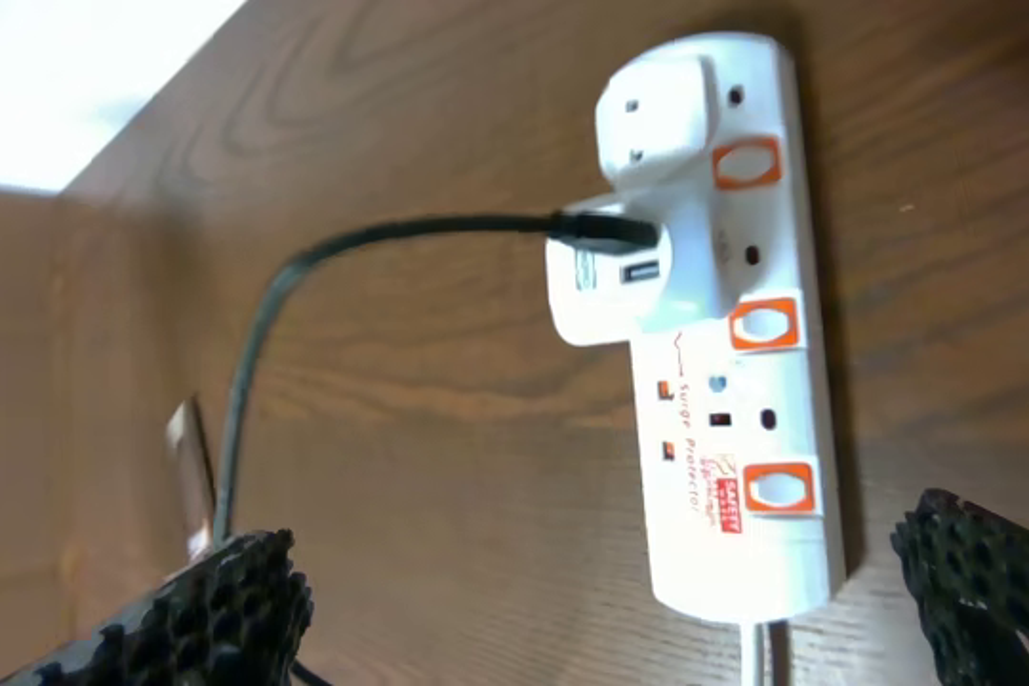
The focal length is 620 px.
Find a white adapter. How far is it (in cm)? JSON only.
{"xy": [618, 286], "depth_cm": 19.7}
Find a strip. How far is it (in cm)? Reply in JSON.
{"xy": [742, 553], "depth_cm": 20.5}
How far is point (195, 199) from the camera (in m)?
0.597
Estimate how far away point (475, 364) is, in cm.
33.3
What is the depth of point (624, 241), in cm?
17.5
